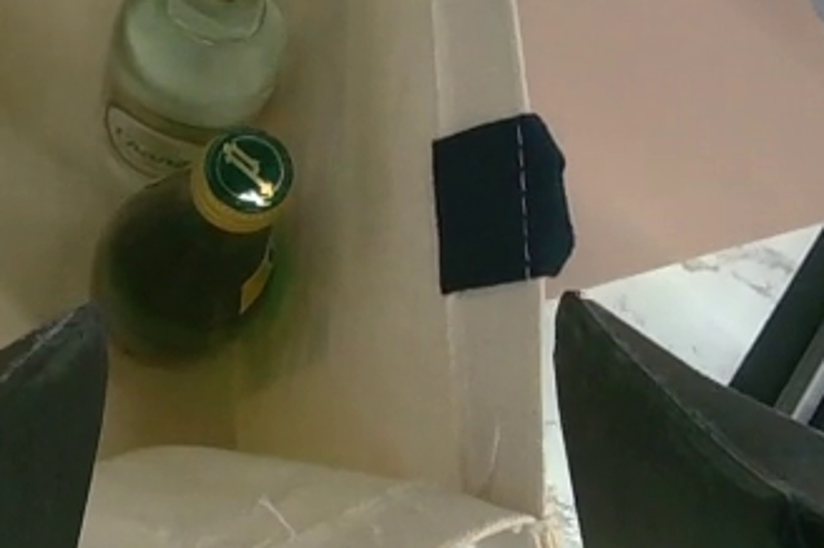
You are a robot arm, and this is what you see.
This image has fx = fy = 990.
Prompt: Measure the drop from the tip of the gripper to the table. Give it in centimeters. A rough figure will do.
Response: 30 centimetres.

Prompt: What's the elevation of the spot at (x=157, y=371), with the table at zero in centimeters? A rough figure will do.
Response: 3 centimetres.

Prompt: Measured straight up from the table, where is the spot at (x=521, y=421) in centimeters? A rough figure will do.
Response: 25 centimetres.

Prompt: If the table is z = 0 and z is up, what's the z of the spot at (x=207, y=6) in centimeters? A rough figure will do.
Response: 15 centimetres.

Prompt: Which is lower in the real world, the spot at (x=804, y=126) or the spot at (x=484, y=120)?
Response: The spot at (x=804, y=126).

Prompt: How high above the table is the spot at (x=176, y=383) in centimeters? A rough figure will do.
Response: 3 centimetres.

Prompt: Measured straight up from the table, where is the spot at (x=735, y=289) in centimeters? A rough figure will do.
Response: 0 centimetres.

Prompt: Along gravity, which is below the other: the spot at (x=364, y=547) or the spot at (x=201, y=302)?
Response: The spot at (x=201, y=302).

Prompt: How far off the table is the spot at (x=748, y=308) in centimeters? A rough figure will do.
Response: 0 centimetres.

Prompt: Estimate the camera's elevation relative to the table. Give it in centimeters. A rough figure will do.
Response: 44 centimetres.

